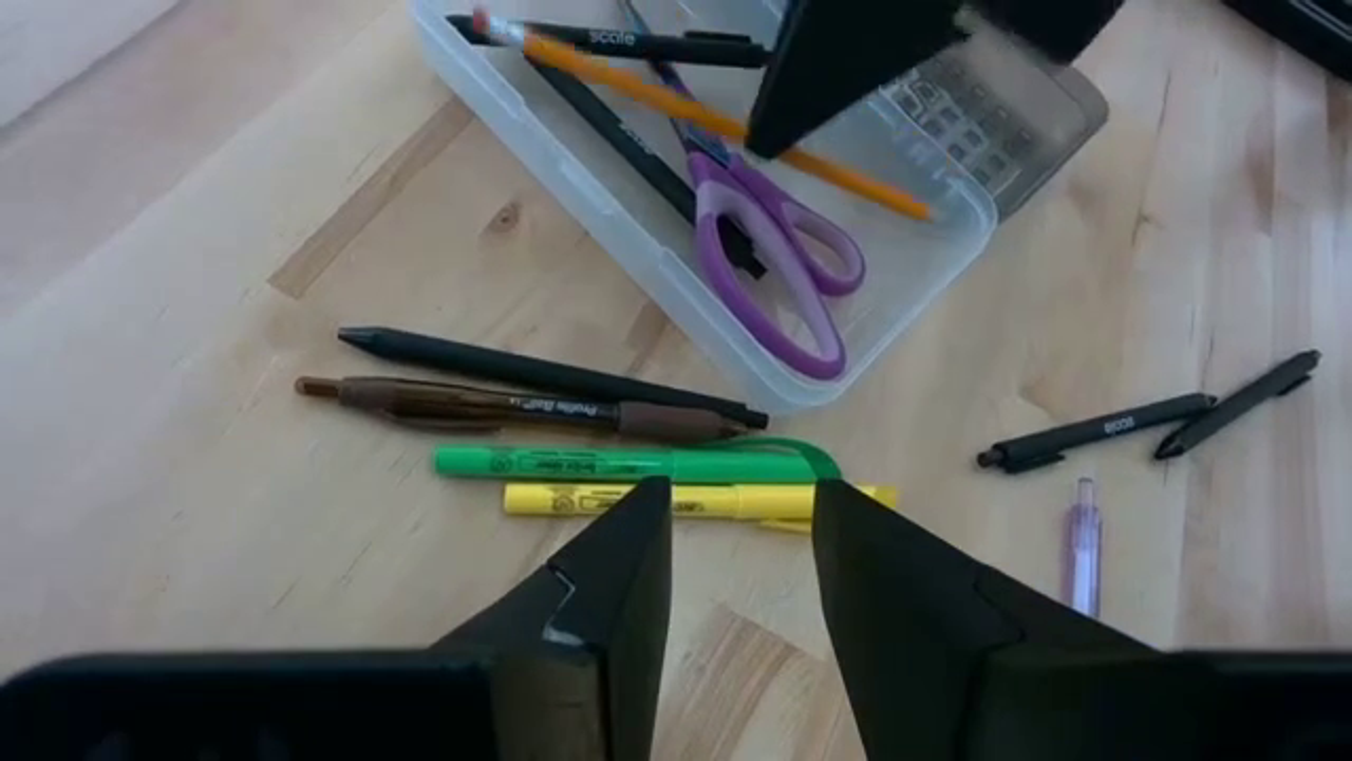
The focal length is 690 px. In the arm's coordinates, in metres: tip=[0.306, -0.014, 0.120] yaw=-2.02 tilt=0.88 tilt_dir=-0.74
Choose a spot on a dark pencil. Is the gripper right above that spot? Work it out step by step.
Dark pencil: pixel (406, 347)
Where the gripper would land: (587, 622)
Gap right in the picture ≈ -0.067 m
Gap up in the picture ≈ 0.082 m
Picture right, in the arm's axes = (cos(yaw), sin(yaw)) = (cos(-2.02), sin(-2.02)) = (-0.434, -0.901)
Picture up, in the arm's axes = (-sin(yaw), cos(yaw)) = (0.901, -0.434)
Move = gap right × picture right + gap up × picture up = -0.067 × (-0.434, -0.901) + 0.082 × (0.901, -0.434) = (0.103, 0.025) m
Target = tip + move = (0.306, -0.014) + (0.103, 0.025) = (0.409, 0.011) m
Distance to move = √(0.103² + 0.025²) = 0.106 m
Lined up (within 0.02 m)? 0.106 ≥ 0.02, so no
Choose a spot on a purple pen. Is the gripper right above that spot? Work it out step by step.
Purple pen: pixel (1086, 525)
Where the gripper would land: (587, 622)
Gap right in the picture ≈ 0.201 m
Gap up in the picture ≈ 0.045 m
Picture right, in the arm's axes = (cos(yaw), sin(yaw)) = (cos(-2.02), sin(-2.02)) = (-0.434, -0.901)
Picture up, in the arm's axes = (-sin(yaw), cos(yaw)) = (0.901, -0.434)
Move = gap right × picture right + gap up × picture up = 0.201 × (-0.434, -0.901) + 0.045 × (0.901, -0.434) = (-0.047, -0.201) m
Target = tip + move = (0.306, -0.014) + (-0.047, -0.201) = (0.259, -0.215) m
Distance to move = √((-0.047)² + (-0.201)²) = 0.206 m
Lined up (within 0.02 m)? 0.206 ≥ 0.02, so no
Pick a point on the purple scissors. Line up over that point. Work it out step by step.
Purple scissors: pixel (740, 197)
Where the gripper would land: (587, 622)
Gap right in the picture ≈ 0.044 m
Gap up in the picture ≈ 0.159 m
Picture right, in the arm's axes = (cos(yaw), sin(yaw)) = (cos(-2.02), sin(-2.02)) = (-0.434, -0.901)
Picture up, in the arm's axes = (-sin(yaw), cos(yaw)) = (0.901, -0.434)
Move = gap right × picture right + gap up × picture up = 0.044 × (-0.434, -0.901) + 0.159 × (0.901, -0.434) = (0.124, -0.109) m
Target = tip + move = (0.306, -0.014) + (0.124, -0.109) = (0.430, -0.123) m
Distance to move = √(0.124² + (-0.109)²) = 0.165 m
Lined up before moving (within 0.02 m)? 0.165 ≥ 0.02, so no
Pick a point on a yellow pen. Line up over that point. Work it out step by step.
Yellow pen: pixel (776, 504)
Where the gripper would land: (587, 622)
Gap right in the picture ≈ 0.061 m
Gap up in the picture ≈ 0.040 m
Picture right, in the arm's axes = (cos(yaw), sin(yaw)) = (cos(-2.02), sin(-2.02)) = (-0.434, -0.901)
Picture up, in the arm's axes = (-sin(yaw), cos(yaw)) = (0.901, -0.434)
Move = gap right × picture right + gap up × picture up = 0.061 × (-0.434, -0.901) + 0.040 × (0.901, -0.434) = (0.010, -0.072) m
Target = tip + move = (0.306, -0.014) + (0.010, -0.072) = (0.316, -0.086) m
Distance to move = √(0.010² + (-0.072)²) = 0.073 m
Lined up before moving (within 0.02 m)? 0.073 ≥ 0.02, so no
